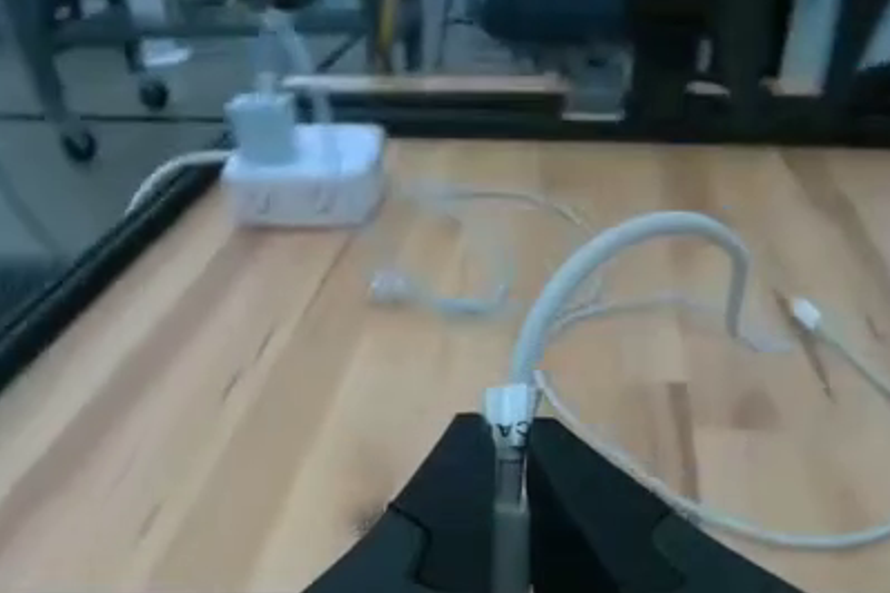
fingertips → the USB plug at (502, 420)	0.9 cm.
